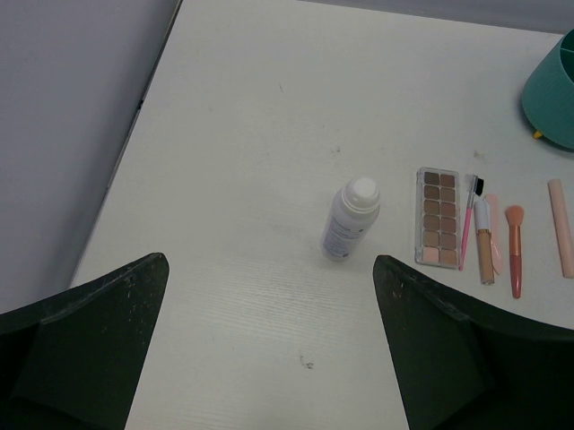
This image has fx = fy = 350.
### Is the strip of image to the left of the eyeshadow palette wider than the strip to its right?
yes

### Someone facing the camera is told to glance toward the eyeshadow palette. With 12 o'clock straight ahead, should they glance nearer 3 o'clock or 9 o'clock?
9 o'clock

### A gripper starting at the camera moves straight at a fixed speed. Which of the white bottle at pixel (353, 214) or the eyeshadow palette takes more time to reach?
the eyeshadow palette

